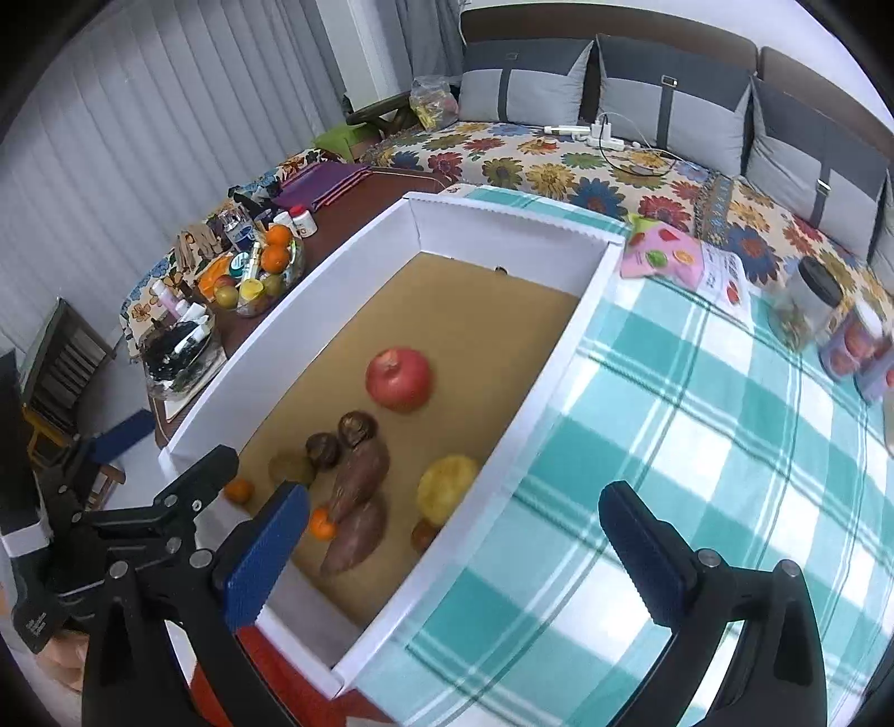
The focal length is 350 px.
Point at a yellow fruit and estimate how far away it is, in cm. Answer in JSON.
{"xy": [448, 478], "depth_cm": 25.5}
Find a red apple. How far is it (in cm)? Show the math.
Pixel: (398, 374)
Edge pixels: (365, 380), (431, 380)
Span in the image = 431 - 365 = 66 px
True span: about 6.6 cm
Depth = focal length * true span / span in the image = 350 * 6.6 / 66 = 35.0 cm
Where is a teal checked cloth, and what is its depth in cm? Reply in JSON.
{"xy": [724, 405], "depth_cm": 29.6}
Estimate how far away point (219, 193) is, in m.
1.871
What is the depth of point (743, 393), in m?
0.295
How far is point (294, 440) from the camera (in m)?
0.372
